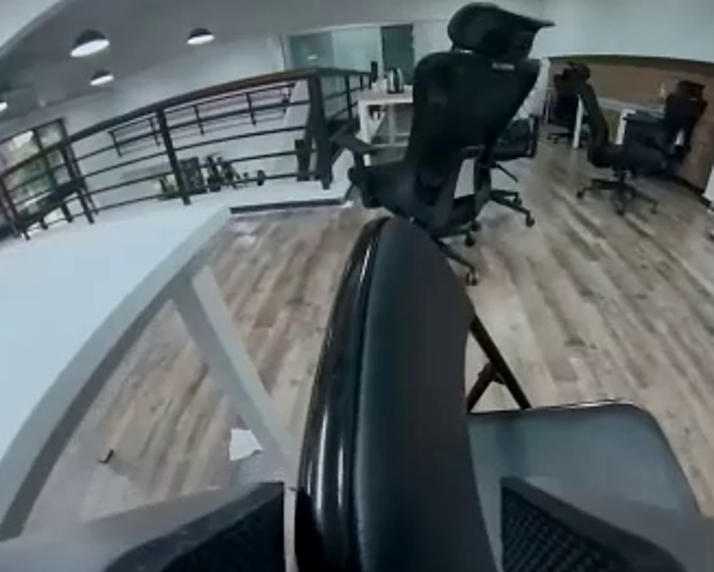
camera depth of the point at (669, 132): 2.466 m.
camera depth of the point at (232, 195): 3.059 m.
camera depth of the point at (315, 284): 1.710 m.
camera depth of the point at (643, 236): 1.836 m.
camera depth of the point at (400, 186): 1.267 m.
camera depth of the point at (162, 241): 0.372 m.
